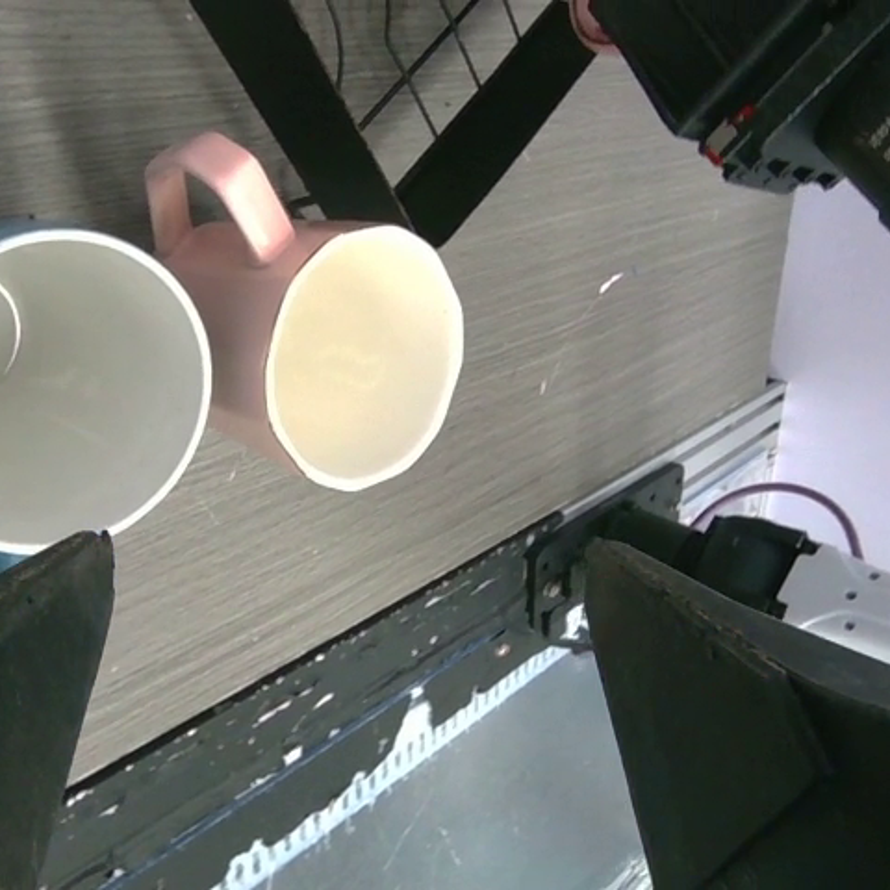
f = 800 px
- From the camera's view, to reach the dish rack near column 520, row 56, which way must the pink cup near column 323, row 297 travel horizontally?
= right
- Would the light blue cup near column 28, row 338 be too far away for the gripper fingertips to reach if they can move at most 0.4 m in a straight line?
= nope
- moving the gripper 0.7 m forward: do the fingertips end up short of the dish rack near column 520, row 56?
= nope
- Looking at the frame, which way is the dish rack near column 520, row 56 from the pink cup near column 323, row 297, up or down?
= up
